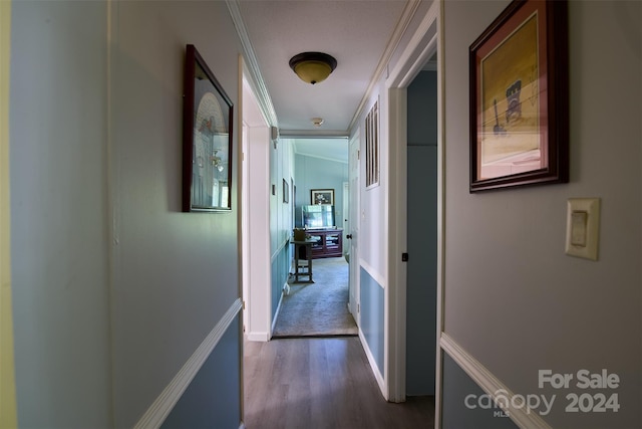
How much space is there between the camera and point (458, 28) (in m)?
1.05

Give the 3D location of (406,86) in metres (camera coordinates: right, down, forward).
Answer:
(0.55, -0.82, 1.98)

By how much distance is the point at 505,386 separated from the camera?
0.83 meters

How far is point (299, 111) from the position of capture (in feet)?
10.3

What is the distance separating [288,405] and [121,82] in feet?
7.05

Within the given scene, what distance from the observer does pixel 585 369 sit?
0.61 metres

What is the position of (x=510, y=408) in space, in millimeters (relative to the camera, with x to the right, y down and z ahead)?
(494, 506, 805)

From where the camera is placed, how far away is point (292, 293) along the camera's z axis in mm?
4766

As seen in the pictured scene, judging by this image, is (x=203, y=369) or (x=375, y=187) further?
(x=375, y=187)

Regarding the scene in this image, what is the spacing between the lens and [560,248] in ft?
2.14

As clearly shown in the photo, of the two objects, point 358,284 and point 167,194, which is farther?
point 358,284

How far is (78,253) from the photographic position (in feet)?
1.81

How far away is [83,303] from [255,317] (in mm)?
2694

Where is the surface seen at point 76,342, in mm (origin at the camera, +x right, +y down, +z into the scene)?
(-434, 226, 546)

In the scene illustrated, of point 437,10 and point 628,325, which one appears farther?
point 437,10

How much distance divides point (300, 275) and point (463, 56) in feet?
17.8

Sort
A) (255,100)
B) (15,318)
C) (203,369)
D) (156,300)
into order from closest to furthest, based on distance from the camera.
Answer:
(15,318), (156,300), (203,369), (255,100)

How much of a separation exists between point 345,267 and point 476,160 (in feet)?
20.7

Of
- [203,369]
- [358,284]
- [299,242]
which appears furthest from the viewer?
[299,242]

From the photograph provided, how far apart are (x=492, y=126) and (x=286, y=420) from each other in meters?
2.02

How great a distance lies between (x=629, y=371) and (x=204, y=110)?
126cm

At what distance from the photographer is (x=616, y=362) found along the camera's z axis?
0.55 m

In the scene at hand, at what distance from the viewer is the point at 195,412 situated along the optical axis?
105 cm
